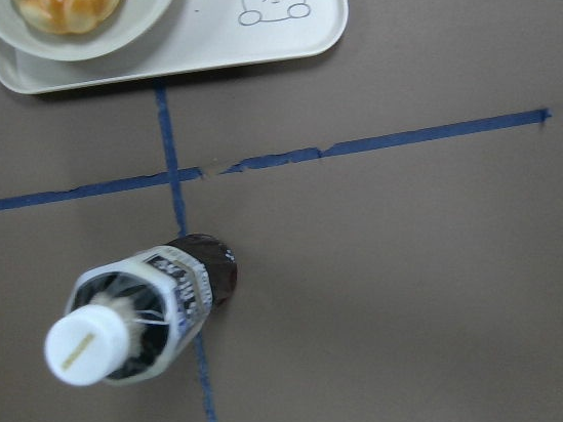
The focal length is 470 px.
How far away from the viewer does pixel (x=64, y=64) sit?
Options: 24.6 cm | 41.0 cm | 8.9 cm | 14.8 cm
41.0 cm
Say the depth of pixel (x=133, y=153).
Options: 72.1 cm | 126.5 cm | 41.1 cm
41.1 cm
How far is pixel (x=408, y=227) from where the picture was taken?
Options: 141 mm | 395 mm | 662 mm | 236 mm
395 mm
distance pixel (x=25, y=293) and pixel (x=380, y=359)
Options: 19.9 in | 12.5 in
12.5 in
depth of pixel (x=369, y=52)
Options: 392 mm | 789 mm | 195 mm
392 mm
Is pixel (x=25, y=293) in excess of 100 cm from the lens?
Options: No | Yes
No
